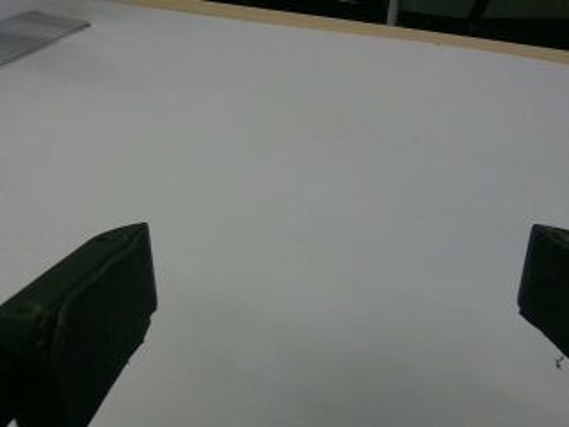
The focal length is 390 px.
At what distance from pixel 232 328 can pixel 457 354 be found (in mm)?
94

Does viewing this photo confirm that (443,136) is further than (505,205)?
Yes

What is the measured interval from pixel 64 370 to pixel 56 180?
8.34 inches

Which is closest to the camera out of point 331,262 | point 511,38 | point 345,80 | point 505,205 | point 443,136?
point 331,262

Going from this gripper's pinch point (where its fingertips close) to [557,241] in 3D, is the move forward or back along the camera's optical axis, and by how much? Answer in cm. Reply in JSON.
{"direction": "back", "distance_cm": 3.7}

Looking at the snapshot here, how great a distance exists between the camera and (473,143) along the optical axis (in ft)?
0.82

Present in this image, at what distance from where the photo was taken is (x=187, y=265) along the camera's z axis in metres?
0.19

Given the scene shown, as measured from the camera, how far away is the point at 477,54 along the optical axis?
0.34m

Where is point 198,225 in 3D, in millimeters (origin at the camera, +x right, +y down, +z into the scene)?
(-46, 6, 209)

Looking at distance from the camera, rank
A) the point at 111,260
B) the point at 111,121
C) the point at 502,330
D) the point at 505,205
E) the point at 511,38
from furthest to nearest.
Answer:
the point at 511,38 → the point at 111,121 → the point at 505,205 → the point at 502,330 → the point at 111,260

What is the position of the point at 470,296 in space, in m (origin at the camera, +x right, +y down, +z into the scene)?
(0.085, 0.038, 0.172)

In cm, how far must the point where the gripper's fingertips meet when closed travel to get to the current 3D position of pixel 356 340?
6.9

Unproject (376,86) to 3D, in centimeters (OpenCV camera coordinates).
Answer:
(7.3, -10.2, 30.5)

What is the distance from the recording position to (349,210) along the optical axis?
212mm

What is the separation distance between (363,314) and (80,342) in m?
0.13

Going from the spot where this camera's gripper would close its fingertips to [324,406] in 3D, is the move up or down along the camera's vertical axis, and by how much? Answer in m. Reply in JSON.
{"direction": "down", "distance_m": 0.065}

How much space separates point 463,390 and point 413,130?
0.566 feet

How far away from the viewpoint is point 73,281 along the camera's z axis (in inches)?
2.59

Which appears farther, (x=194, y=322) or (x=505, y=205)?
(x=505, y=205)

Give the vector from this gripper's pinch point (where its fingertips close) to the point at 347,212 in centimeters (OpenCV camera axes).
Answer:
(2.1, -0.7, 10.0)

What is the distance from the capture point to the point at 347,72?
32.4 centimetres

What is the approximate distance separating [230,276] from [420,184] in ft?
0.40

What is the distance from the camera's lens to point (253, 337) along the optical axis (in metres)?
0.16

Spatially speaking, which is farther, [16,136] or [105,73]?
[105,73]

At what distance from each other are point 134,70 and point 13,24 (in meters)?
0.20

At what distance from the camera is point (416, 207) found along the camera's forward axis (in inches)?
8.33

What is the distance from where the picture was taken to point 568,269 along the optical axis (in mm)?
73
